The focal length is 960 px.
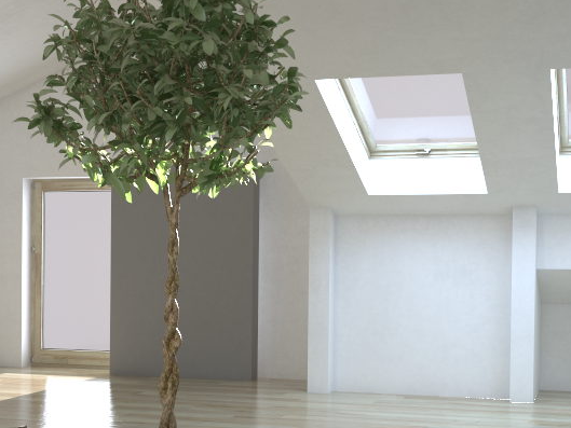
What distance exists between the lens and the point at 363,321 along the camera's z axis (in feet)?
29.0

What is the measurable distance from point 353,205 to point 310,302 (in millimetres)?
983

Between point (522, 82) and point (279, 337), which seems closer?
point (522, 82)

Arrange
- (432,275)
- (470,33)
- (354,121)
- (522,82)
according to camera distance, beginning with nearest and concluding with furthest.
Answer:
(470,33), (522,82), (354,121), (432,275)

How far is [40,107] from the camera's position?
8.67 feet

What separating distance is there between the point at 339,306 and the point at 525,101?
295cm

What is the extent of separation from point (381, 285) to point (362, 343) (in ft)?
1.88

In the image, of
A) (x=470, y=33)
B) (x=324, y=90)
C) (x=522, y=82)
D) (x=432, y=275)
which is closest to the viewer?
(x=470, y=33)

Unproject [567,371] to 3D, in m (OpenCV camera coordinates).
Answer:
(2.71, 1.52, 9.04)

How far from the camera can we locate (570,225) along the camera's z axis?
832 cm

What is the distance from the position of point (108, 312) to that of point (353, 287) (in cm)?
330

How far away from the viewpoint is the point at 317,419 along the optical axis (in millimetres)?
7121

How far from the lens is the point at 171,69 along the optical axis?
2.51m

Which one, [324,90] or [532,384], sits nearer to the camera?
[324,90]

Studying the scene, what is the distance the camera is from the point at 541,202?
8186 millimetres

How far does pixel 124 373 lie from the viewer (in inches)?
400

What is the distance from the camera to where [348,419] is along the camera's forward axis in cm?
713

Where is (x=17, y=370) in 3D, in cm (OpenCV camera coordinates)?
(-294, 173, 1056)

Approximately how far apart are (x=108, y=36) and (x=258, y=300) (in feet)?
24.6

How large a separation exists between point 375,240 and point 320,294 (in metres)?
0.72

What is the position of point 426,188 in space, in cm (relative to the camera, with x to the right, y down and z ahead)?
(123, -22, 834)

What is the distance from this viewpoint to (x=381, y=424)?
6.93m

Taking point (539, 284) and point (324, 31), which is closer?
point (324, 31)
